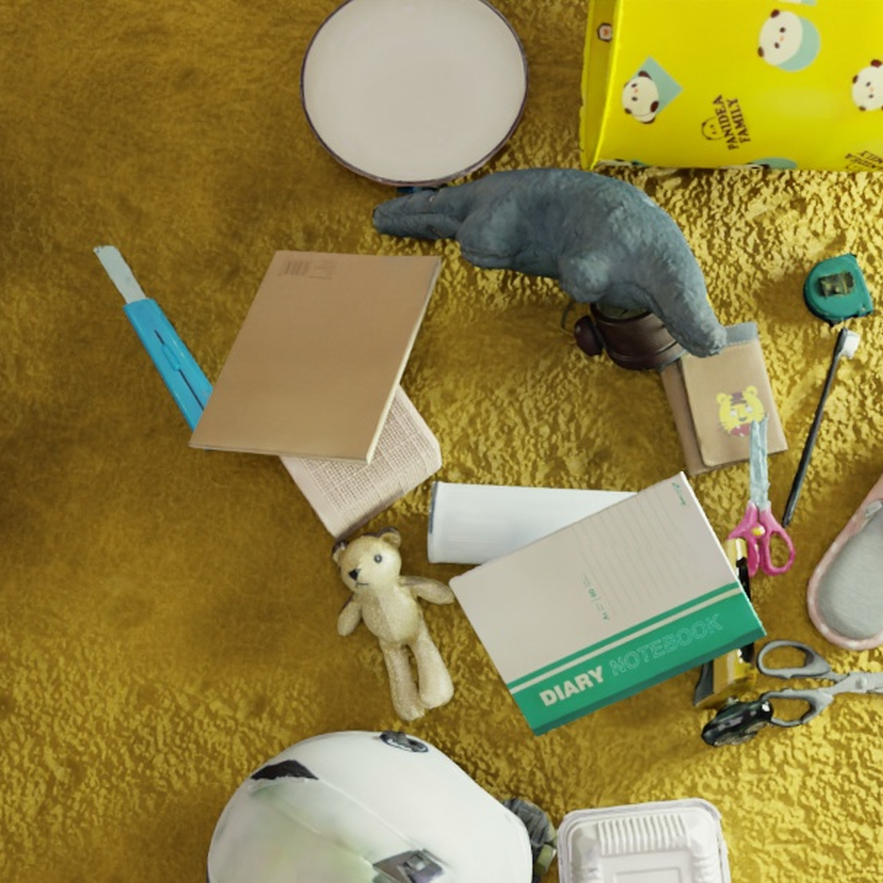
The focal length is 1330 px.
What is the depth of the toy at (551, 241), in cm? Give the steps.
Opposite edges: (377, 205), (727, 343)
Real size across the view ≈ 29.8 cm
Apparent size = √((727 − 377)² + (343 − 205)²) = 376 px
Distance = focal length × real size ÷ apparent size = 1330 × 29.8 ÷ 376 = 105.4 cm
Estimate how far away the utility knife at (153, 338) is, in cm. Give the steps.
Opposite edges: (103, 245), (202, 414)
Real size across the view ≈ 16.5 cm
Apparent size = √((202 − 103)² + (414 − 245)²) = 196 px
Distance = focal length × real size ÷ apparent size = 1330 × 16.5 ÷ 196 = 112.0 cm
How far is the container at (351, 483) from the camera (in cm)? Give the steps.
Opposite edges: (307, 501), (425, 421)
Real size across the view ≈ 11.5 cm
Apparent size = √((425 − 307)² + (501 − 421)²) = 143 px
Distance = focal length × real size ÷ apparent size = 1330 × 11.5 ÷ 143 = 107.0 cm
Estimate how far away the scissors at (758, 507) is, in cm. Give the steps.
Opposite edges: (749, 424), (783, 572)
Real size across the view ≈ 12.6 cm
Apparent size = √((783 − 749)² + (572 − 424)²) = 152 px
Distance = focal length × real size ÷ apparent size = 1330 × 12.6 ÷ 152 = 110.2 cm
